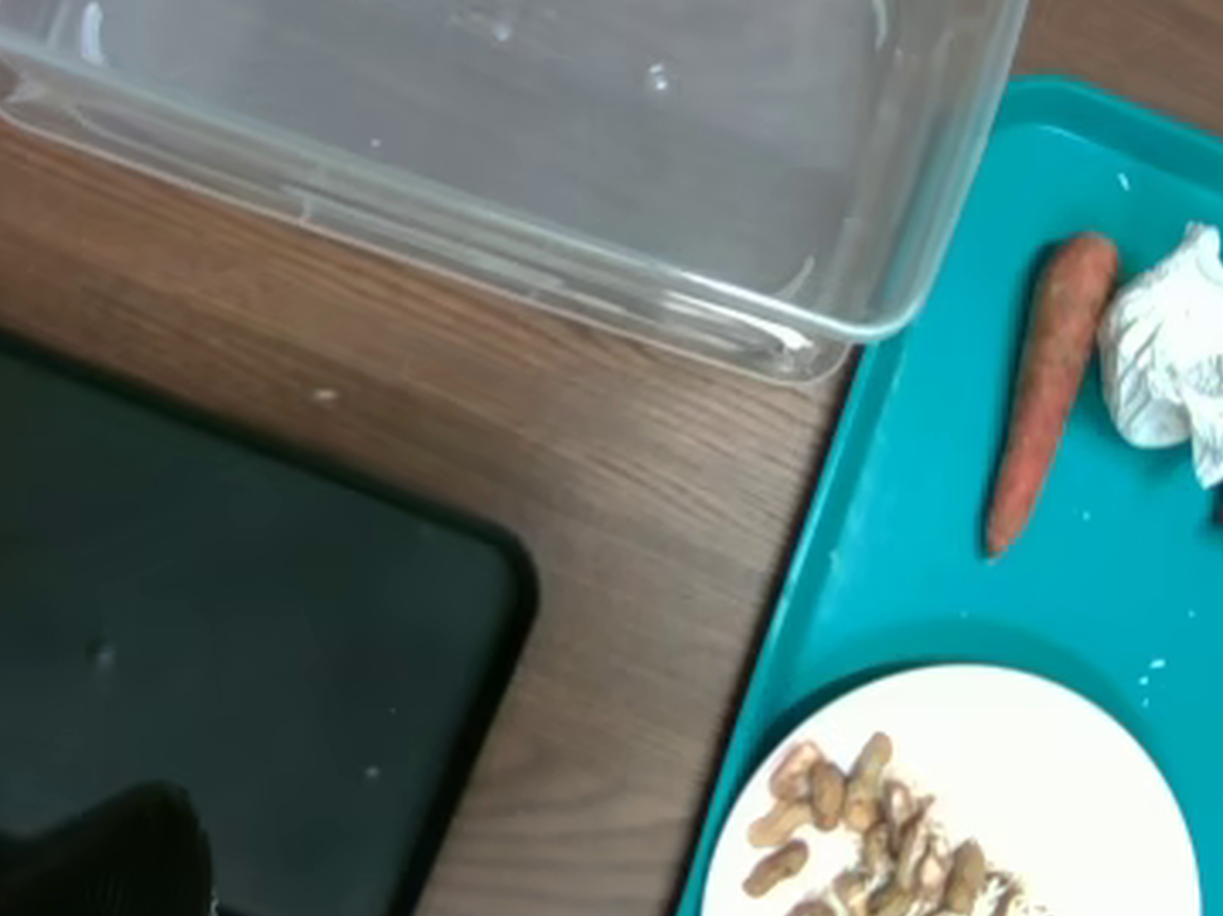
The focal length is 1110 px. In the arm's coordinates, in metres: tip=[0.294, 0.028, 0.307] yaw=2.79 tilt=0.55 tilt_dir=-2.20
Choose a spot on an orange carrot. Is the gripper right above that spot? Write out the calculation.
Orange carrot: at (1081, 267)
Spot straight below the gripper: (591, 601)
Error right in the image ≈ 0.176 m
Error up in the image ≈ 0.125 m
Image right, in the arm's axes = (cos(yaw), sin(yaw)) = (cos(2.79), sin(2.79)) = (-0.939, 0.344)
Image up, in the arm's axes = (-sin(yaw), cos(yaw)) = (-0.344, -0.939)
Move = error right × image right + error up × image up = 0.176 × (-0.939, 0.344) + 0.125 × (-0.344, -0.939) = (-0.208, -0.057) m
New position = tip + move = (0.294, 0.028) + (-0.208, -0.057) = (0.086, -0.029) m
Length of the move = √((-0.208)² + (-0.057)²) = 0.216 m
Lined up (within 0.02 m)? 0.216 ≥ 0.02, so no
